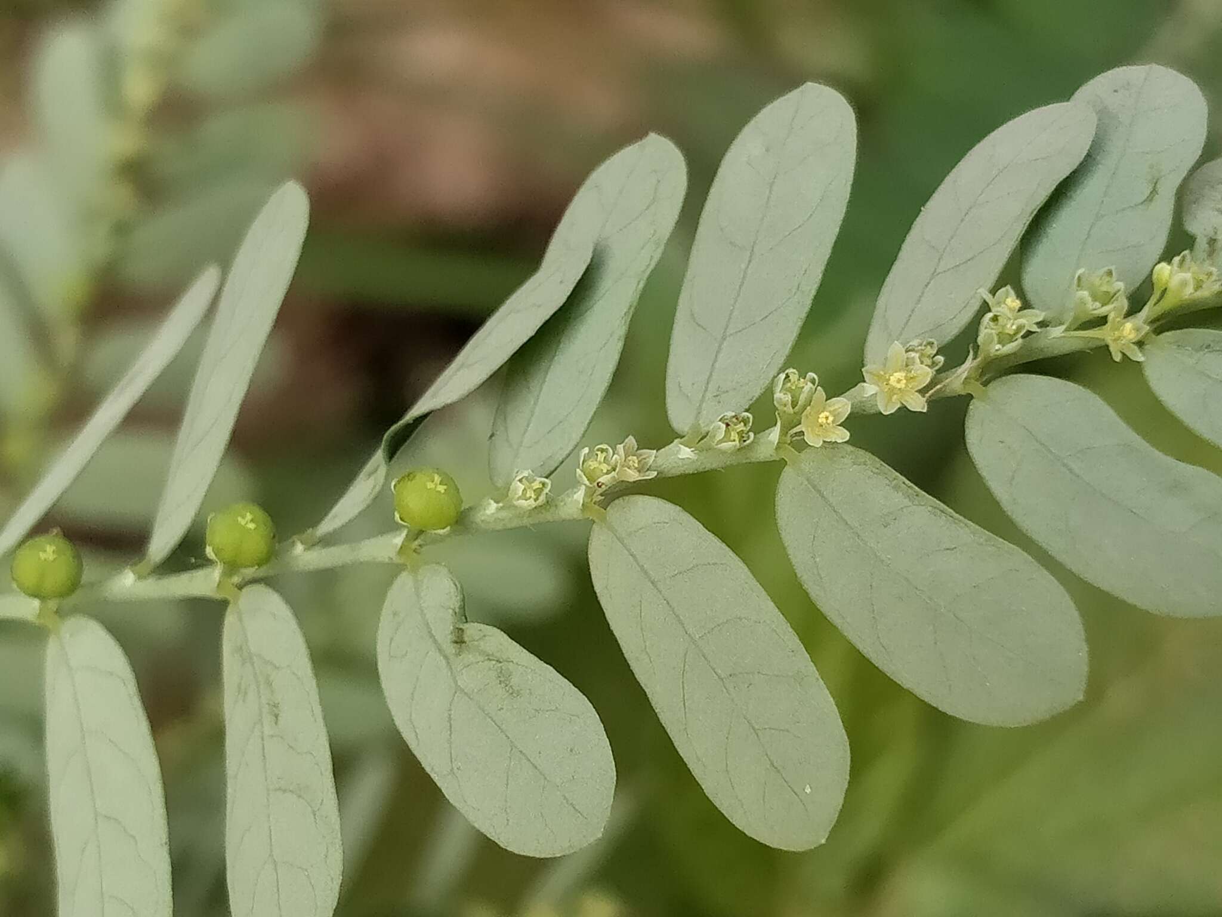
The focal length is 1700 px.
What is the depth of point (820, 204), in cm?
4.7
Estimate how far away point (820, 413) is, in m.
0.047
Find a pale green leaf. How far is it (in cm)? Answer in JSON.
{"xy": [230, 362], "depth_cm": 5.2}
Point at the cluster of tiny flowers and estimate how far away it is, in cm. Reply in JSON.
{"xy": [614, 465], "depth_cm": 4.8}
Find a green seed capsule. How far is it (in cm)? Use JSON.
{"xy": [46, 568], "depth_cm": 5.4}
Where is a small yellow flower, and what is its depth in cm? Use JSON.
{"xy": [897, 382], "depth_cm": 4.6}
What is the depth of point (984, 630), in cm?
4.3
